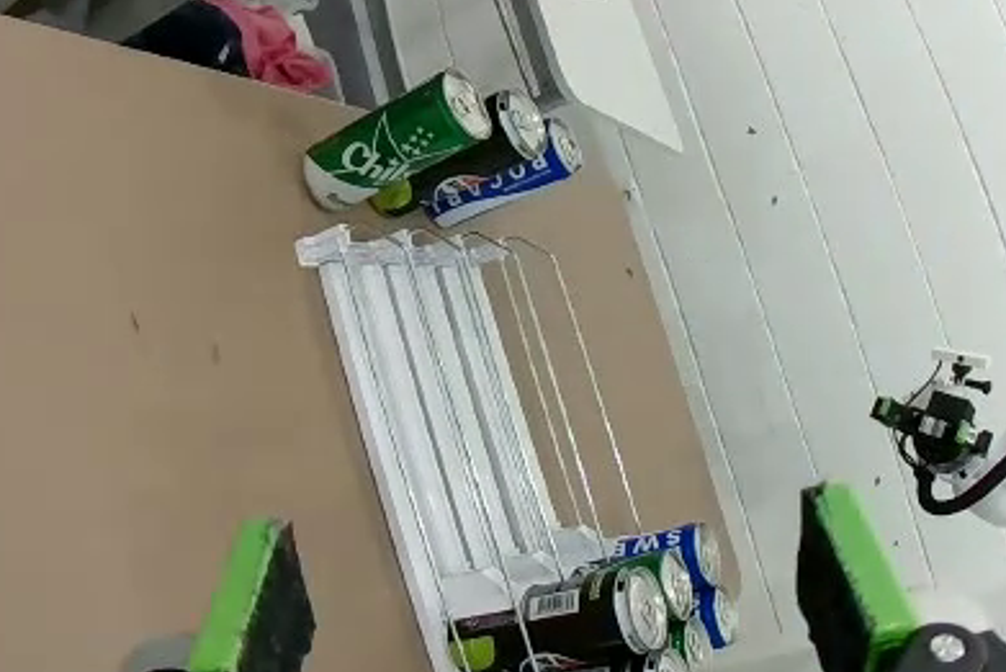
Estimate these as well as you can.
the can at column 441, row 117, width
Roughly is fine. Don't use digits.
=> five centimetres
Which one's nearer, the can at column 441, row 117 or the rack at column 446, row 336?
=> the can
